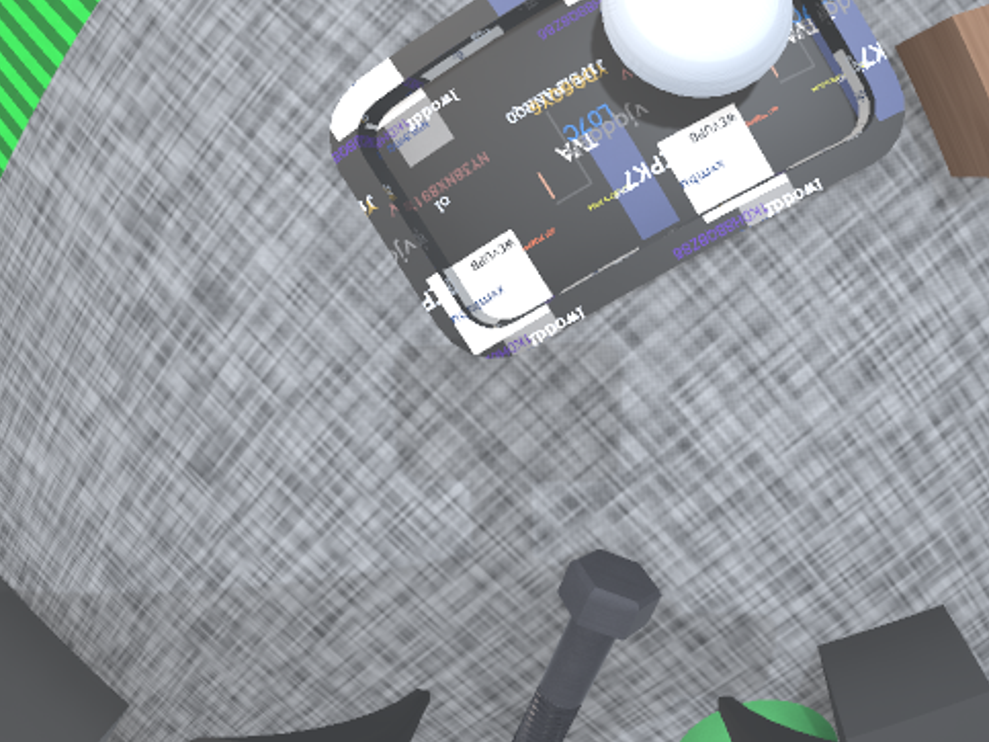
- side offset from the fingertips to the bolt at (600, 613) (inches): 0.3 right
- offset from gripper axis to the ball at (697, 9) (inches): 1.0 right, then 5.8 up
- the block at (914, 693) side-to-side offset from the gripper axis (inches): 3.9 right
- offset from gripper axis to the tray at (588, 150) (inches): 0.1 right, then 5.3 up
- in-plane offset from the tool axis to the spot at pixel (377, 152) (inches): 2.1 left, then 5.4 up
- end-effector offset to the spot at pixel (447, 146) (inches): 1.3 left, then 5.4 up, then 0.7 forward
- the bolt at (600, 613) distance from viewpoint (inches): 7.6
